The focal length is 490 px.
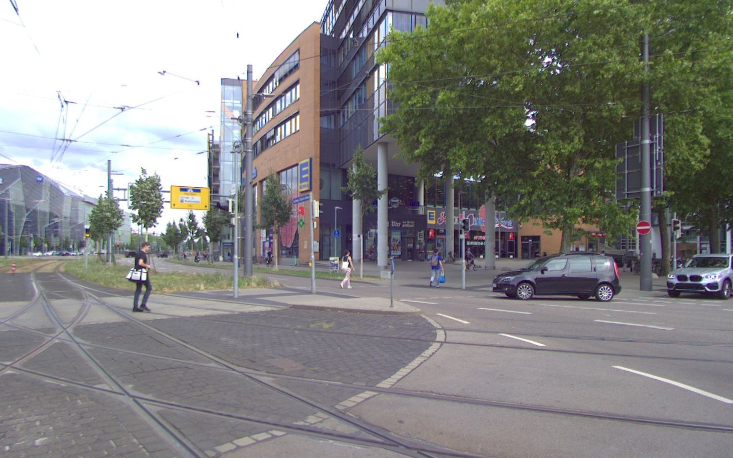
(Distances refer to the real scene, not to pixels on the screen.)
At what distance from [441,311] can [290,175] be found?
4668cm

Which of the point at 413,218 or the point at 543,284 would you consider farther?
the point at 413,218

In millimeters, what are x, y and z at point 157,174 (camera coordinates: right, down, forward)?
(-12918, -3236, 29225)

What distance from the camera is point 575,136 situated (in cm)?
2434

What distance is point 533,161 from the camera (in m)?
27.0

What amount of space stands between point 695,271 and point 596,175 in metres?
6.48

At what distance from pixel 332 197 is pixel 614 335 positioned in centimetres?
4358

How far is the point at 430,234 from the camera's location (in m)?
58.3

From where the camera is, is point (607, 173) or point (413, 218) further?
point (413, 218)

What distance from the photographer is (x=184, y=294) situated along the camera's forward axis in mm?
15732

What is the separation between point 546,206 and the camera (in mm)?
27984

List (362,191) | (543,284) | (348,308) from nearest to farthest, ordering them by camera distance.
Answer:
(348,308) < (543,284) < (362,191)

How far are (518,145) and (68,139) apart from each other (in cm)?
2134

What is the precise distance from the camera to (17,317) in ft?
34.4

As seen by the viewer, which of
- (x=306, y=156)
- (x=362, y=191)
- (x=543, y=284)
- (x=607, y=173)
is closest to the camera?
(x=543, y=284)

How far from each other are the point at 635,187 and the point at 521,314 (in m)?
15.4

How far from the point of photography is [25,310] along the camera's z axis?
1171cm

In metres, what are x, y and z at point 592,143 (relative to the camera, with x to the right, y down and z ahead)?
(11.60, -4.22, 26.42)

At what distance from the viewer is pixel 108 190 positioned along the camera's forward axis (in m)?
37.5

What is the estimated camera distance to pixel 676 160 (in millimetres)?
31408

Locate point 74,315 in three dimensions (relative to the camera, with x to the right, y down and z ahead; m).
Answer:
(-6.88, 1.94, 10.89)

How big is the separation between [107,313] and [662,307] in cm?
1483

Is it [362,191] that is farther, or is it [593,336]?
[362,191]
